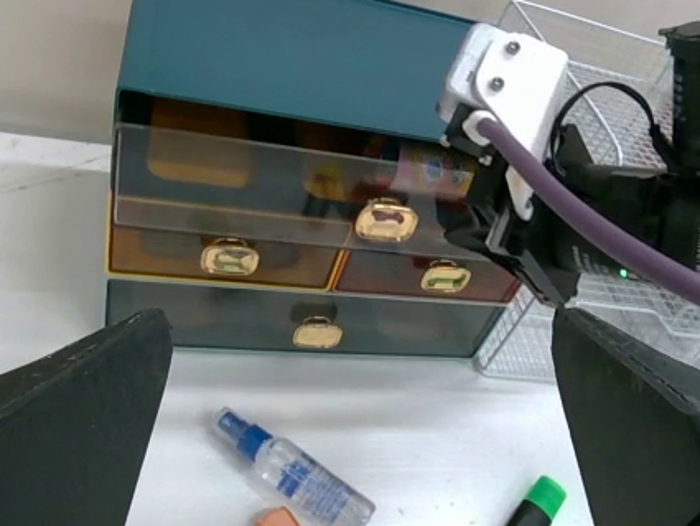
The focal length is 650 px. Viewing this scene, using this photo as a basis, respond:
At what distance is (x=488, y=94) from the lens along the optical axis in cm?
26.2

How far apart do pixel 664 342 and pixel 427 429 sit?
31.7cm

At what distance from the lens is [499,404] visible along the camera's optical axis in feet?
1.913

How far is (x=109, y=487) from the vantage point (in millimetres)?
121

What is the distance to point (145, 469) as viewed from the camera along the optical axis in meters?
0.452

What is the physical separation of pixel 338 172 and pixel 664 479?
35.3 centimetres

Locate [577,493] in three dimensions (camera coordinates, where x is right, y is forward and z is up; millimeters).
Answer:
(192, 536, -194)

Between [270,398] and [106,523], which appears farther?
[270,398]

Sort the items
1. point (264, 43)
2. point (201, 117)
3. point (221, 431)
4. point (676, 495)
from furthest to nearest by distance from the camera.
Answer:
point (221, 431), point (264, 43), point (201, 117), point (676, 495)

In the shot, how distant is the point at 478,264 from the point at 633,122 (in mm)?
363

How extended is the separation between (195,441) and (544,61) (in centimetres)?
35.8

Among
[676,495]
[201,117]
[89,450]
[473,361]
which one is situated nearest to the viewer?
[676,495]

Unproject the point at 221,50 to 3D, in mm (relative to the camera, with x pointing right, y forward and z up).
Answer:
(-84, 425, 140)

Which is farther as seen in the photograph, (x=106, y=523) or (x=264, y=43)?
(x=264, y=43)

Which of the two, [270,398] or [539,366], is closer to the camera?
[270,398]

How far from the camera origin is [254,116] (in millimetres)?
395

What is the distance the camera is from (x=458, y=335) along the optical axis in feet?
1.912

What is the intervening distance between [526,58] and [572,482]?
406mm

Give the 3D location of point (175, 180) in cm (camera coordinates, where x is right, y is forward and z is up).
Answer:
(-10.9, 41.0, 5.2)

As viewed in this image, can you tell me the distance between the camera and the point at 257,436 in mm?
468

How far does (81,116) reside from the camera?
699mm

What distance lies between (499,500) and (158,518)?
25.9 centimetres

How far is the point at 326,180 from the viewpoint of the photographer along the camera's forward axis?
43.0cm
